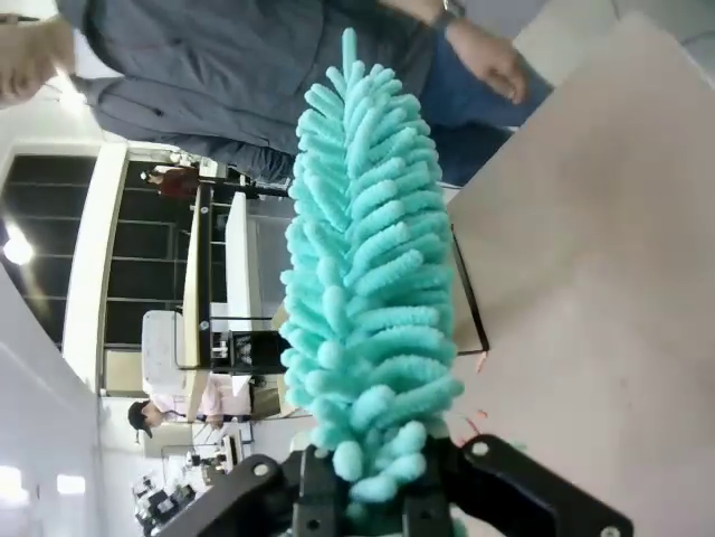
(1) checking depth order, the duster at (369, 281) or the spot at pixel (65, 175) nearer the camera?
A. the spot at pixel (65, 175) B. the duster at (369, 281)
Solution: B
